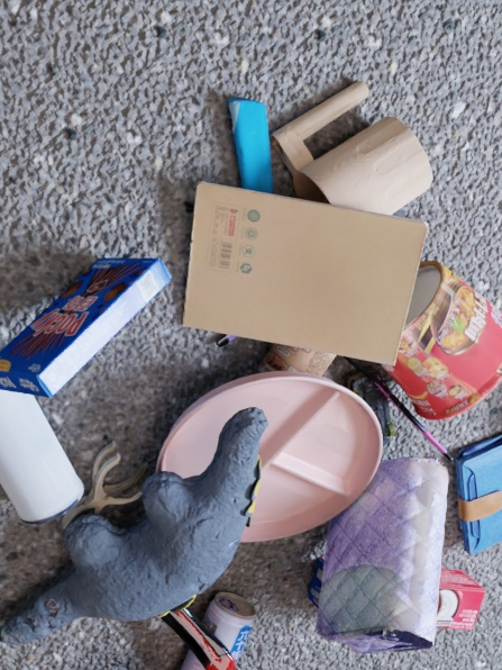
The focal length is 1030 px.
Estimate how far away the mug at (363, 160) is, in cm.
95.8
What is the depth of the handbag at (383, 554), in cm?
107.0
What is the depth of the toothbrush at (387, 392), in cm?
105.5
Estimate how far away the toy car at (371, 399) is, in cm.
109.0
